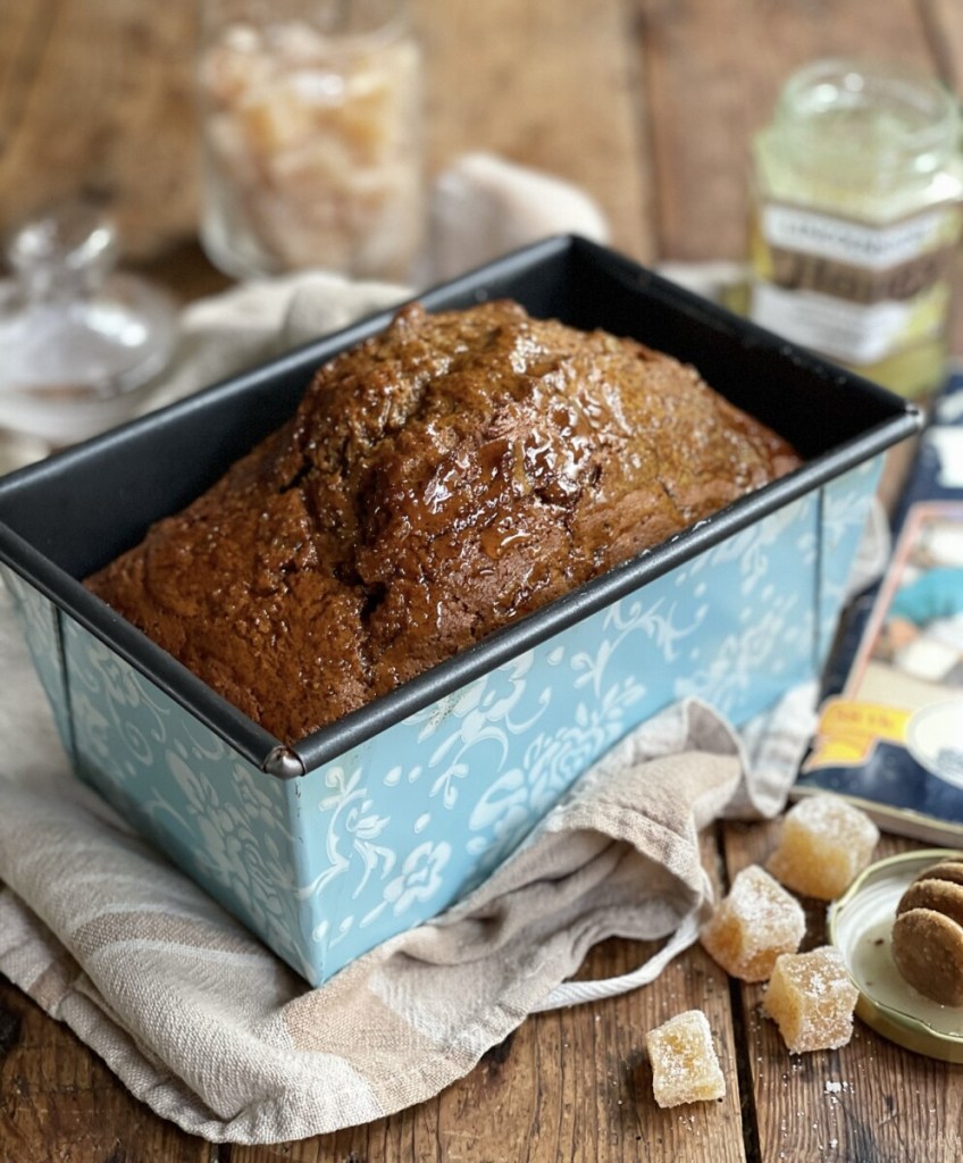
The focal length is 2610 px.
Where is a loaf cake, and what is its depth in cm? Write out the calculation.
Location: (430, 504)
Opposite edges: (140, 627), (710, 388)
Size in the image = √((710 − 140)² + (627 − 388)²) = 618 px
Physical size ≈ 14.8 cm
Distance = focal length × physical size / size in the image = 2610 × 14.8 / 618 = 62.5 cm
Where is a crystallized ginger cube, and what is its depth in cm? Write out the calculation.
Location: (754, 926)
Opposite edges: (730, 976), (775, 880)
Size in the image = √((775 − 730)² + (976 − 880)²) = 106 px
Physical size ≈ 2.5 cm
Distance = focal length × physical size / size in the image = 2610 × 2.5 / 106 = 61.6 cm
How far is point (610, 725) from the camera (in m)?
0.645
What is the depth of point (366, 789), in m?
0.580
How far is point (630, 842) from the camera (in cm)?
62.6
